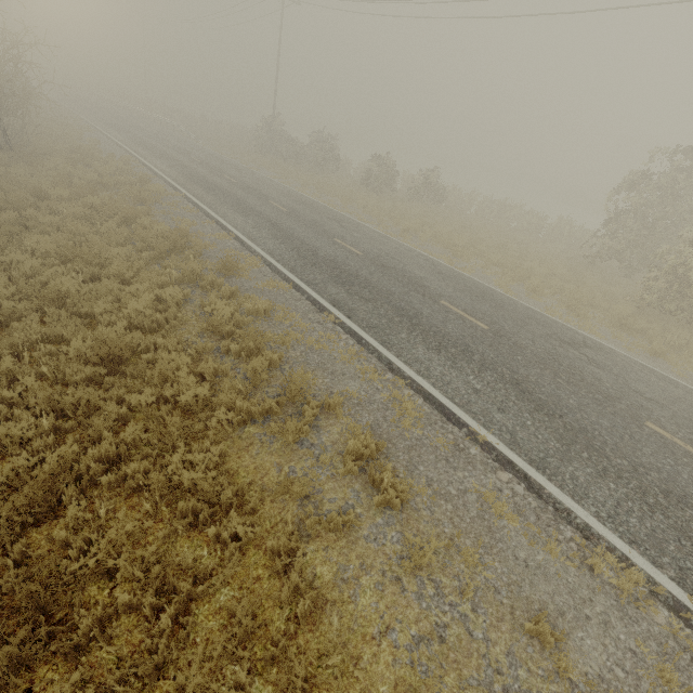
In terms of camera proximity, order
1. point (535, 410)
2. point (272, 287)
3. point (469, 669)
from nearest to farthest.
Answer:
point (469, 669)
point (535, 410)
point (272, 287)

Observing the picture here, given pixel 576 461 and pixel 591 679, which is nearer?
pixel 591 679

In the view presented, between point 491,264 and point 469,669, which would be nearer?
point 469,669

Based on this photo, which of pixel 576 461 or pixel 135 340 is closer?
pixel 576 461

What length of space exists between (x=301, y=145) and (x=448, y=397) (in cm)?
3142

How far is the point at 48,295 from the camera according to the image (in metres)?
7.46

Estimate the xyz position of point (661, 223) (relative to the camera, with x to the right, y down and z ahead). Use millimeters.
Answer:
(14277, -5578, 15727)

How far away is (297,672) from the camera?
3.22 meters

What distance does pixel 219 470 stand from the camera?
5.17m

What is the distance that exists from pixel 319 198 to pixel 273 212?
6916mm

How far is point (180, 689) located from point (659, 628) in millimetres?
5606

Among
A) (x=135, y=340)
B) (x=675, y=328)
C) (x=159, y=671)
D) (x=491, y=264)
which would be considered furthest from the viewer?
(x=491, y=264)

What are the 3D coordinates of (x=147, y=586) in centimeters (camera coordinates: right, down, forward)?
(-214, 258, 373)

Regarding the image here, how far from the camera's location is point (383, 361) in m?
8.05

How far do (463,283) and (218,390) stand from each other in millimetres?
9959

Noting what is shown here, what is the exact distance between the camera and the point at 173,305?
329 inches

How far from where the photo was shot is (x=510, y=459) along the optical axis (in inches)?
240

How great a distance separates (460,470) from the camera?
19.3 feet

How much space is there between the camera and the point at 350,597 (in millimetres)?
4109

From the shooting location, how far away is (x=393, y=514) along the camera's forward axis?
4.99m

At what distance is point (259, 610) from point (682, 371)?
13268mm
